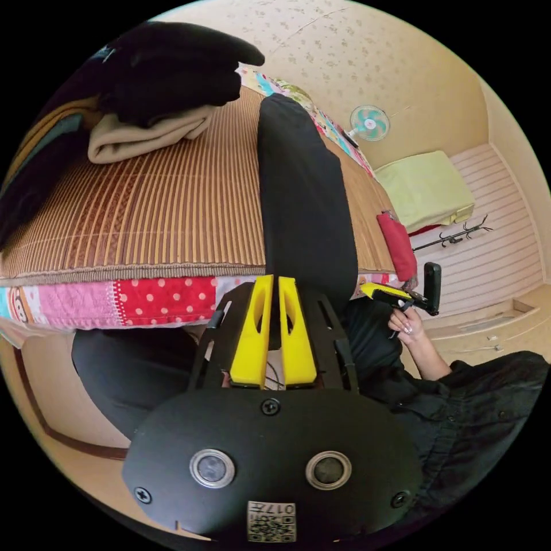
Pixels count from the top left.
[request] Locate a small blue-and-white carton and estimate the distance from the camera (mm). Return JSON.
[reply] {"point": null, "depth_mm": null}
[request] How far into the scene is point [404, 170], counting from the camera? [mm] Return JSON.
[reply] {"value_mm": 1314}
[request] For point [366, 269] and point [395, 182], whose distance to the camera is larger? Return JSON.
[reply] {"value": "point [395, 182]"}
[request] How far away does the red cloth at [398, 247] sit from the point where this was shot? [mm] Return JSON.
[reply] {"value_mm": 592}
